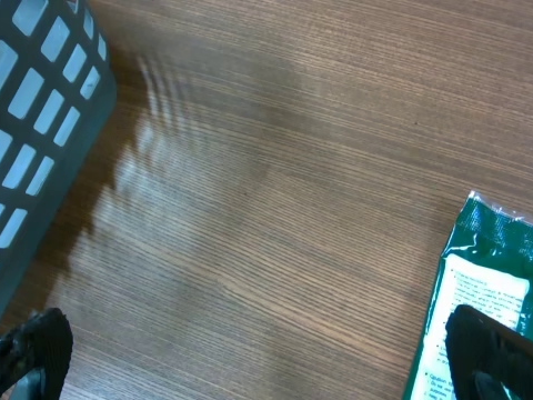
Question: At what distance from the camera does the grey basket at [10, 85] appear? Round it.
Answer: About 18 centimetres from the camera.

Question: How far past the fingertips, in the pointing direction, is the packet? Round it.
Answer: 12 centimetres along the approach axis.

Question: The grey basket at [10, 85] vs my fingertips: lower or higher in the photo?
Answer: The grey basket at [10, 85] is higher in the photo.

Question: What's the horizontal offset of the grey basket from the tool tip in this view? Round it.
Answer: 13 centimetres left.

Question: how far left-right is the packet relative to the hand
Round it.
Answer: It's 17 centimetres right.

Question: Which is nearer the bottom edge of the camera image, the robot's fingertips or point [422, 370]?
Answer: Point [422, 370] is nearer the bottom of the camera image than the robot's fingertips.

